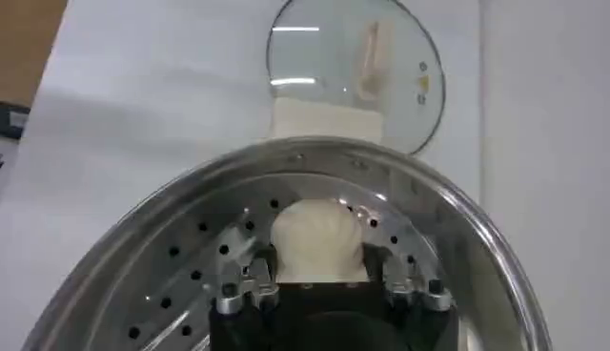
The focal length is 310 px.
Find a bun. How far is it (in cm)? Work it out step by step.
Pixel: (316, 241)
Endpoints: (272, 242), (362, 240)
Span in pixels = √((362 − 272)² + (242 − 240)²) = 90 px
Physical span ≈ 5.6 cm
Distance from the camera = focal length × physical span / span in pixels = 310 × 5.6 / 90 = 19.3 cm
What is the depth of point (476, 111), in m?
0.507
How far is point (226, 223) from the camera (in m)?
0.226
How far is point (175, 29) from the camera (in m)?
0.401
